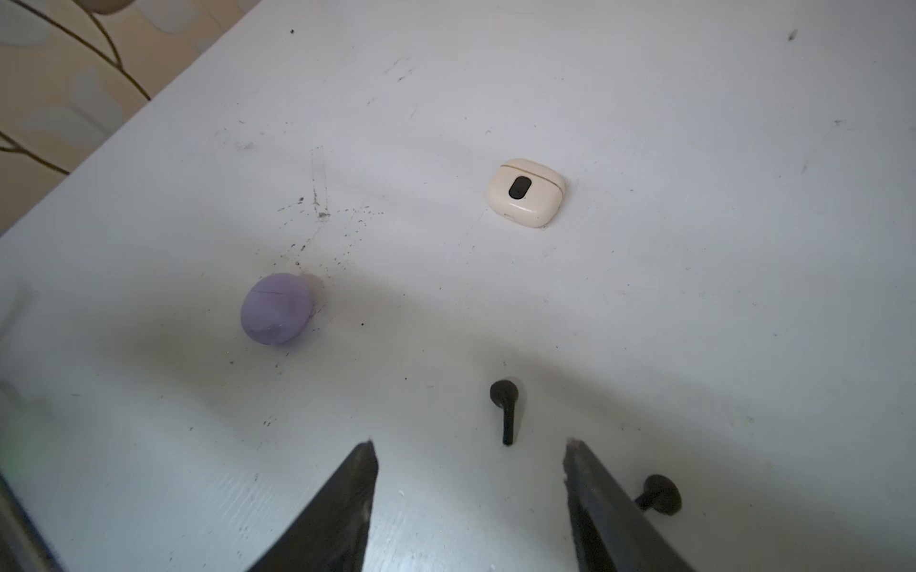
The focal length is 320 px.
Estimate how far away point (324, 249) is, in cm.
26.4
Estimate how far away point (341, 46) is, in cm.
38.7
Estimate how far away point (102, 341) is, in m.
0.26
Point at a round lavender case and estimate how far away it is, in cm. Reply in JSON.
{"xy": [278, 302], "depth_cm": 22.4}
